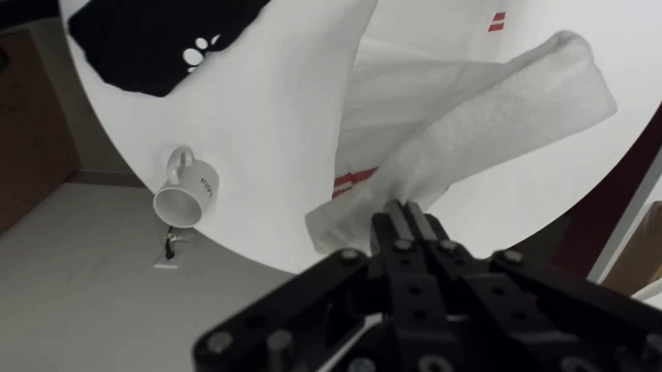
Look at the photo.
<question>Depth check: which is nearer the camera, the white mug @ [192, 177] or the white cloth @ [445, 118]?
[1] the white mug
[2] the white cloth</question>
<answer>[2] the white cloth</answer>
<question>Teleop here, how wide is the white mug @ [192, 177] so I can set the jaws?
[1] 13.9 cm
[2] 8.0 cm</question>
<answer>[2] 8.0 cm</answer>
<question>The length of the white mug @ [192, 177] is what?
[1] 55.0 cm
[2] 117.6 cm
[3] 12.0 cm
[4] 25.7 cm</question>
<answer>[3] 12.0 cm</answer>
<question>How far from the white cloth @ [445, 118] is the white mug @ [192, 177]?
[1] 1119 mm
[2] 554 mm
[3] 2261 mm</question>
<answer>[2] 554 mm</answer>
